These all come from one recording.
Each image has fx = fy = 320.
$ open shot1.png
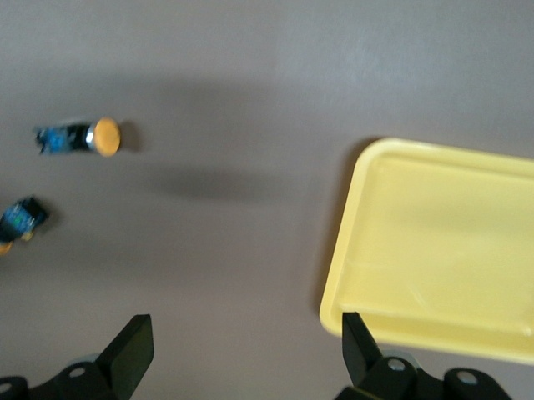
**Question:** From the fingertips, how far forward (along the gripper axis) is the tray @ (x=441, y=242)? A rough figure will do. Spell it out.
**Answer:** twenty-four centimetres

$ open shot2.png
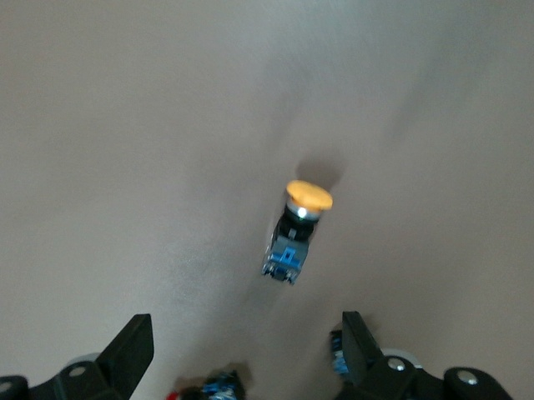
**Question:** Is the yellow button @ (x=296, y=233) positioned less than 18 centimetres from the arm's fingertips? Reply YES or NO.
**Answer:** YES

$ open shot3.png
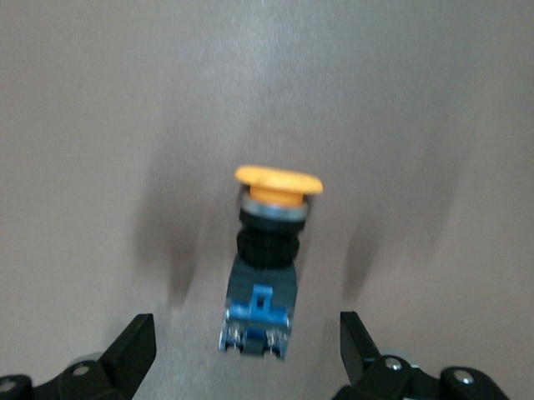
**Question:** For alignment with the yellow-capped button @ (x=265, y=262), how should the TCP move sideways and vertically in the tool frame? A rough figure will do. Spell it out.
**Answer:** right one centimetre, up four centimetres

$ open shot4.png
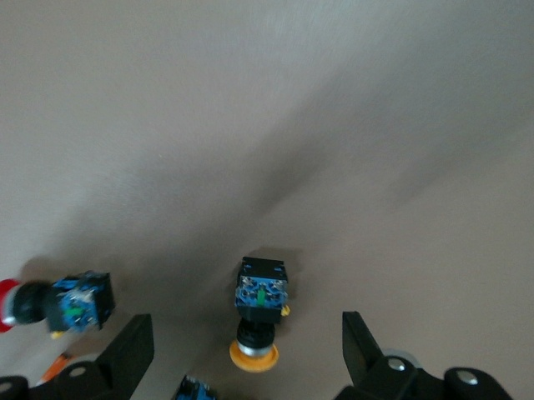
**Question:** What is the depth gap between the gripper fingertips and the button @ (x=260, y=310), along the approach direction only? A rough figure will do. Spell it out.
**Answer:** seven centimetres

